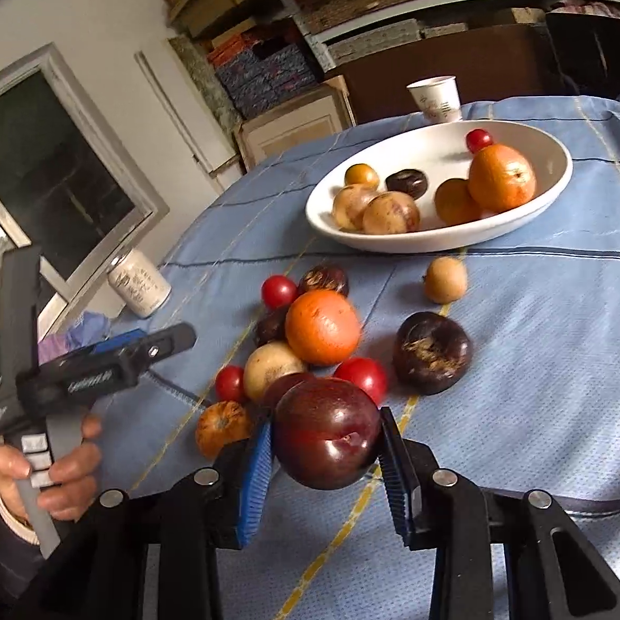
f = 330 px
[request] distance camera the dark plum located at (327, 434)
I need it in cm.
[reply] Around 9.9 centimeters.
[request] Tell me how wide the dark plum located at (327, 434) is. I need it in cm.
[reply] Probably around 3.6 centimeters.
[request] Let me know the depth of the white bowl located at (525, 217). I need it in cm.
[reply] I'd estimate 17.3 centimeters.
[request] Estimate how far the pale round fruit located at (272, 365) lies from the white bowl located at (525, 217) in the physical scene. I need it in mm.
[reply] Around 187 millimeters, point to point.
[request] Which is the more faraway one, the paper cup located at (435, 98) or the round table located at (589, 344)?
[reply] The paper cup is the farther one.
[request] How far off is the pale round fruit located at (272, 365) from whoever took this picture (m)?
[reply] The camera is 0.189 meters from the pale round fruit located at (272, 365).
